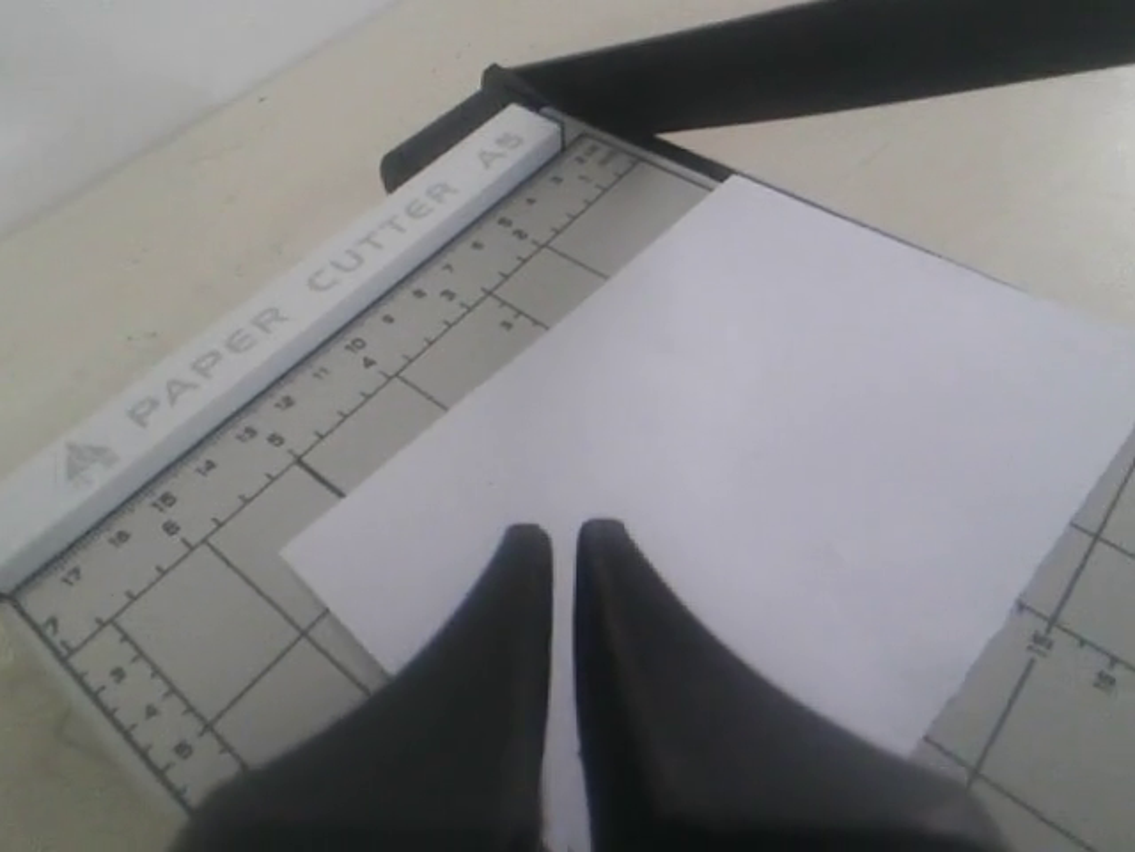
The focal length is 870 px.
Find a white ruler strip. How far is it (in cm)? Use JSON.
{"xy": [93, 469], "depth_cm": 17.0}
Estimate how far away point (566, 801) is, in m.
0.132
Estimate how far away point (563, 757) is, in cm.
13.7
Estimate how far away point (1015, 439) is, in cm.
16.5
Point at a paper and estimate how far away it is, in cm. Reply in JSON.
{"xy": [845, 435], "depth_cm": 16.6}
